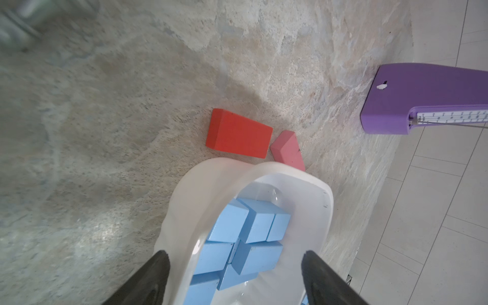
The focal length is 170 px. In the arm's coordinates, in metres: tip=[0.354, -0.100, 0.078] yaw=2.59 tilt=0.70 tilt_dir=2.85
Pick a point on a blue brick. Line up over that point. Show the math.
Blue brick: pixel (216, 251)
Where the gripper would land: (189, 206)
Error right in the image ≈ 0.008 m
Error up in the image ≈ -0.029 m
Image right, in the arm's axes = (cos(yaw), sin(yaw)) = (cos(2.59), sin(2.59)) = (-0.852, 0.524)
Image up, in the arm's axes = (-sin(yaw), cos(yaw)) = (-0.524, -0.852)
Move = error right × image right + error up × image up = 0.008 × (-0.852, 0.524) + (-0.029) × (-0.524, -0.852) = (0.008, 0.029) m
Goal = tip + move = (0.354, -0.100) + (0.008, 0.029) = (0.362, -0.071) m
Distance to move = √(0.008² + 0.029²) = 0.030 m
Lined up already (within 0.02 m)? 0.030 ≥ 0.02, so no
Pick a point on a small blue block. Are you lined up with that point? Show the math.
Small blue block: pixel (224, 233)
Where the gripper would land: (189, 206)
Error right in the image ≈ 0.015 m
Error up in the image ≈ -0.014 m
Image right, in the arm's axes = (cos(yaw), sin(yaw)) = (cos(2.59), sin(2.59)) = (-0.852, 0.524)
Image up, in the arm's axes = (-sin(yaw), cos(yaw)) = (-0.524, -0.852)
Move = error right × image right + error up × image up = 0.015 × (-0.852, 0.524) + (-0.014) × (-0.524, -0.852) = (-0.005, 0.020) m
Goal = tip + move = (0.354, -0.100) + (-0.005, 0.020) = (0.349, -0.080) m
Distance to move = √((-0.005)² + 0.020²) = 0.021 m
Lined up (within 0.02 m)? 0.021 ≥ 0.02, so no
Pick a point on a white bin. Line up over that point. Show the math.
White bin: pixel (309, 199)
Where the gripper would land: (189, 206)
Error right in the image ≈ 0.109 m
Error up in the image ≈ -0.014 m, ignoring height (the point only appears above the landing spot because of the viewpoint)
Image right, in the arm's axes = (cos(yaw), sin(yaw)) = (cos(2.59), sin(2.59)) = (-0.852, 0.524)
Image up, in the arm's axes = (-sin(yaw), cos(yaw)) = (-0.524, -0.852)
Move = error right × image right + error up × image up = 0.109 × (-0.852, 0.524) + (-0.014) × (-0.524, -0.852) = (-0.086, 0.069) m
Goal = tip + move = (0.354, -0.100) + (-0.086, 0.069) = (0.268, -0.031) m
Distance to move = √((-0.086)² + 0.069²) = 0.110 m
Lined up already (within 0.02 m)? 0.110 ≥ 0.02, so no
